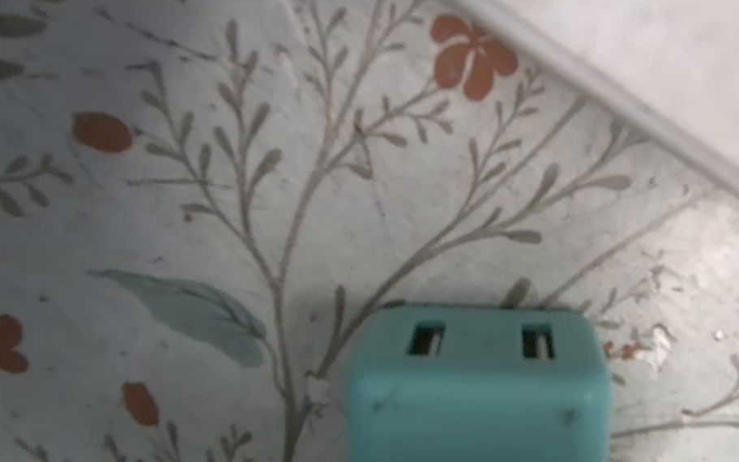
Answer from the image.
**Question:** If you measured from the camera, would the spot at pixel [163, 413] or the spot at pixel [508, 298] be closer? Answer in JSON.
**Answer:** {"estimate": "spot at pixel [508, 298]"}

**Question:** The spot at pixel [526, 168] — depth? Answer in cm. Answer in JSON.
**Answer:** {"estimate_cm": 9.0}

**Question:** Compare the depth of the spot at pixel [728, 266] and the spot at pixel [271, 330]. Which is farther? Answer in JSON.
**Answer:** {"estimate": "spot at pixel [271, 330]"}

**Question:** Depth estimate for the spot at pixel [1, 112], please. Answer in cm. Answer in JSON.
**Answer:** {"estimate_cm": 10.9}

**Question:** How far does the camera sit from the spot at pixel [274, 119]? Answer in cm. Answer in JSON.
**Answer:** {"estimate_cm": 9.8}

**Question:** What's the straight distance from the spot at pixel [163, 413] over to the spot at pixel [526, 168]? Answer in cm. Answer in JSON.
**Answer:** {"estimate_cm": 8.5}

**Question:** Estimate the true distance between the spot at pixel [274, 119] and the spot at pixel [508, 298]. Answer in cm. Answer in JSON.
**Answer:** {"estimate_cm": 4.9}

